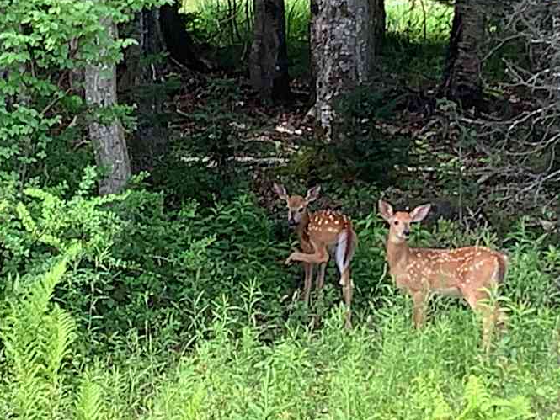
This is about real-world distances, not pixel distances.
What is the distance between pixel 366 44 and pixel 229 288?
505 cm

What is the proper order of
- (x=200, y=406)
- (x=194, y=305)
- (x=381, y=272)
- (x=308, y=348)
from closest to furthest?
(x=200, y=406)
(x=308, y=348)
(x=194, y=305)
(x=381, y=272)

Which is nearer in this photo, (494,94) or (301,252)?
(301,252)

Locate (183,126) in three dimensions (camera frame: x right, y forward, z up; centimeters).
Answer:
(-98, 1245, 84)

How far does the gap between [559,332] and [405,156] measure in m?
5.20

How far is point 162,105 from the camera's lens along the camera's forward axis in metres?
10.3

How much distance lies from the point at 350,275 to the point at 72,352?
2.61m

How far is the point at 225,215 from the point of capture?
8799 millimetres

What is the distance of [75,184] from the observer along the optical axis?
752 centimetres

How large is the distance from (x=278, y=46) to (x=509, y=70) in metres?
7.35

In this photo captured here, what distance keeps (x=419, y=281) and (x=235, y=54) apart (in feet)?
38.0

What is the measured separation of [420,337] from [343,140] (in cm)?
518

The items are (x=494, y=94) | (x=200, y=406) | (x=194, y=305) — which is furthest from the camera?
(x=494, y=94)

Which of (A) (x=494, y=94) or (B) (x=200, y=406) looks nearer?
(B) (x=200, y=406)

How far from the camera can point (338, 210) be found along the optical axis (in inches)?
396

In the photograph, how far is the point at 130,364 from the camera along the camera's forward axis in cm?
576

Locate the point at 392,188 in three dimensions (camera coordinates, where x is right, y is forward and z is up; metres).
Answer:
(0.98, 10.64, 0.18)

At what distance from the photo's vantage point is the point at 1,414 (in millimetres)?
4560

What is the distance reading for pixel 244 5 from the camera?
19752 mm

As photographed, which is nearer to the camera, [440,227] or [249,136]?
[440,227]

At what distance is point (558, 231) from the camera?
27.1 ft

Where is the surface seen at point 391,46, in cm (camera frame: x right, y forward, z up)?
(172, 1888, 252)

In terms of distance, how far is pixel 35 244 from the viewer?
22.3 ft
